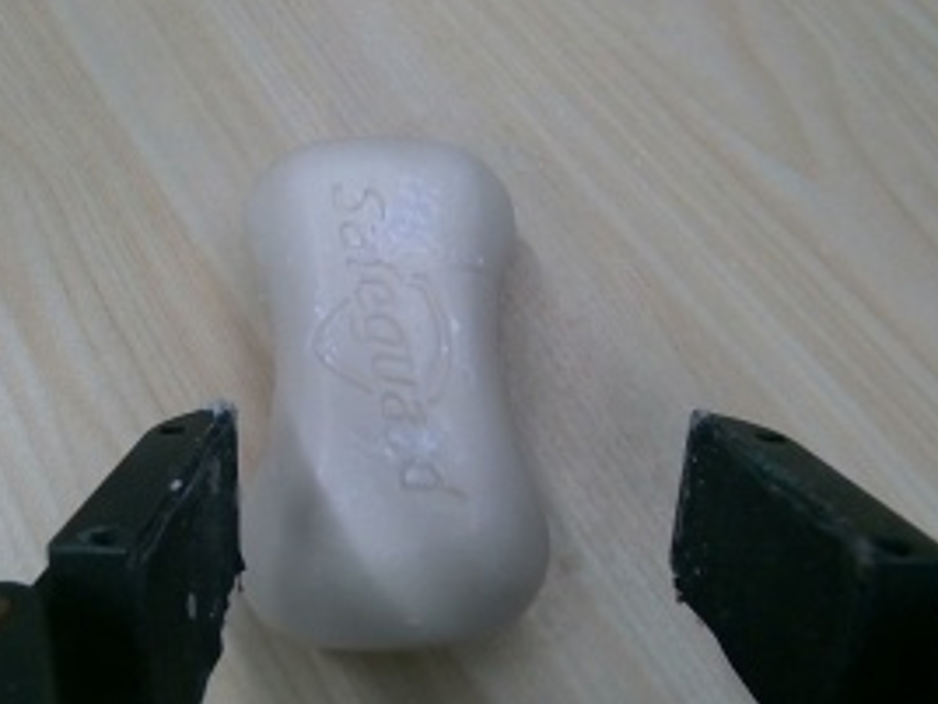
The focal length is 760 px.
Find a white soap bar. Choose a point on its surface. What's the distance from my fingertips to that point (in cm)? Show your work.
Where the fingertips would meet: pixel (443, 446), depth: about 11.2 cm
White soap bar: pixel (393, 520), depth: about 11.7 cm
Forward = object depth - fingertip depth = 11.7 - 11.2 = 0.5 cm
Right of the fingertips: about -0.7 cm
Down from the fingertips: about 1.2 cm
Total distance = sqrt(forward^2 + right^2 + down^2) = sqrt(0.5^2 + (-0.7)^2 + 1.2^2) = 1.5 cm
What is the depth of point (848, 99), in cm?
18.6
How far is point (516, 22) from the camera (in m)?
0.19
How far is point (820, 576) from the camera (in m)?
0.07
